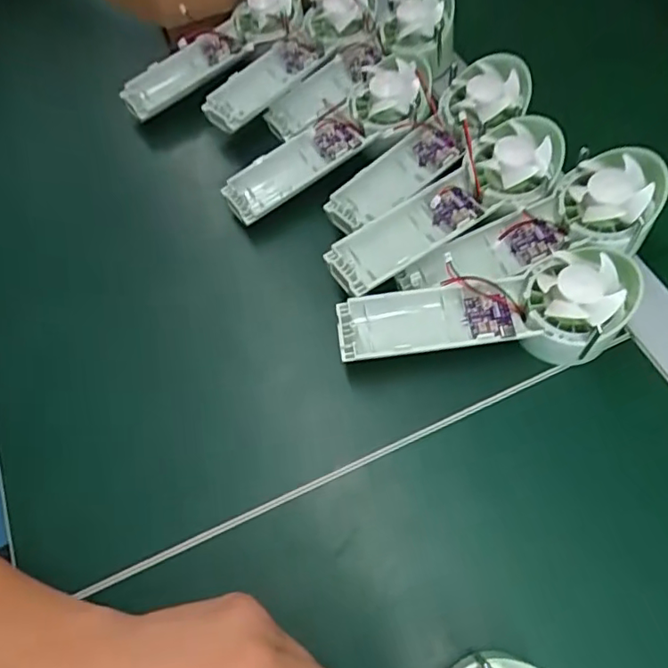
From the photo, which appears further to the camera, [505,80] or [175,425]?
[175,425]

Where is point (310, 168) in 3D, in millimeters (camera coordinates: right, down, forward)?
(-17, -122, 416)

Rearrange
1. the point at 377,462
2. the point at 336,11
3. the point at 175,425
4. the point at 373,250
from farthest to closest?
1. the point at 175,425
2. the point at 336,11
3. the point at 373,250
4. the point at 377,462

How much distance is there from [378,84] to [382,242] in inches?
4.97

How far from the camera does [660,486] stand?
1.160 ft

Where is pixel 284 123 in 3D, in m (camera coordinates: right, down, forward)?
(-0.040, -0.169, 0.451)

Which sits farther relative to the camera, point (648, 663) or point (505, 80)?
point (505, 80)

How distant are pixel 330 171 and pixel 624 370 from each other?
0.797 ft

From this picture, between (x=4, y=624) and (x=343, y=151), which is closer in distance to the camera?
(x=4, y=624)

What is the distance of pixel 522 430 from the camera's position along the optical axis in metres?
0.351

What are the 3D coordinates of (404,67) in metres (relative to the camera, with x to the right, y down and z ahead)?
(0.051, -0.190, 0.402)

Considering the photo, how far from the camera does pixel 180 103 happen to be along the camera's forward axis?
18.17 inches

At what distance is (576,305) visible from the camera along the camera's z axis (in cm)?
32.4

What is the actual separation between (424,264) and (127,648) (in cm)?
27.4

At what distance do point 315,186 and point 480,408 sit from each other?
0.200 meters

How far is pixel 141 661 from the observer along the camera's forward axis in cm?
23.4

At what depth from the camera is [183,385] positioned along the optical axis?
45.86 inches

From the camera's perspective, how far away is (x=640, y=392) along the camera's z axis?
0.350 m

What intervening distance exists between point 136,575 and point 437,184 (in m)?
0.309

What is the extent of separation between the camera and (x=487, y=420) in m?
0.347

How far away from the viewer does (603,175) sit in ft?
1.179

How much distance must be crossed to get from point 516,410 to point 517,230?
117mm

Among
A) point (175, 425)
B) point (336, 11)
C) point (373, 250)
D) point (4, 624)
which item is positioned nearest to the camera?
point (4, 624)
